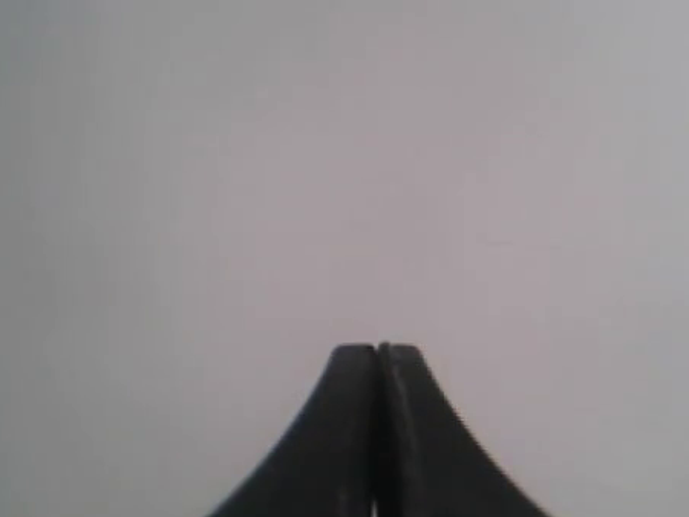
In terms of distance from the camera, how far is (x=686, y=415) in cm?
70.9

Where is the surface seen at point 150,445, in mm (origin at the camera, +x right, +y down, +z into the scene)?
(-176, 169, 715)

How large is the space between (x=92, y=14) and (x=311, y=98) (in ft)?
0.639

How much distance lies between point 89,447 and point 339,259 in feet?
0.940

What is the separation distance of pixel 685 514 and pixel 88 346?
576 millimetres

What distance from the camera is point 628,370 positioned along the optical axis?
0.699 meters

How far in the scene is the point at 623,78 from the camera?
0.625 meters

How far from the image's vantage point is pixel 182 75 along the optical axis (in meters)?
0.642

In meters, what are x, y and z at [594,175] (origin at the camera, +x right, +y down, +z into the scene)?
(0.219, -0.073, 0.650)

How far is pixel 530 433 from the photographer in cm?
71.6

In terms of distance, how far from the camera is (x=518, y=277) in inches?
26.64

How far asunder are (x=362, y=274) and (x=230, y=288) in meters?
0.119

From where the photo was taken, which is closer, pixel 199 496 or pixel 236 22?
pixel 236 22

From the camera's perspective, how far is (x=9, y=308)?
69.6 centimetres

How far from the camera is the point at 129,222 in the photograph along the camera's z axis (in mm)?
675

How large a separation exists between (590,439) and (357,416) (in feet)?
2.229

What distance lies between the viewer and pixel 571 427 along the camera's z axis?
714 millimetres

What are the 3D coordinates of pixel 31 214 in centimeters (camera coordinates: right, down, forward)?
(-27.4, -3.9, 67.6)

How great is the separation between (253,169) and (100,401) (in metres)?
0.255
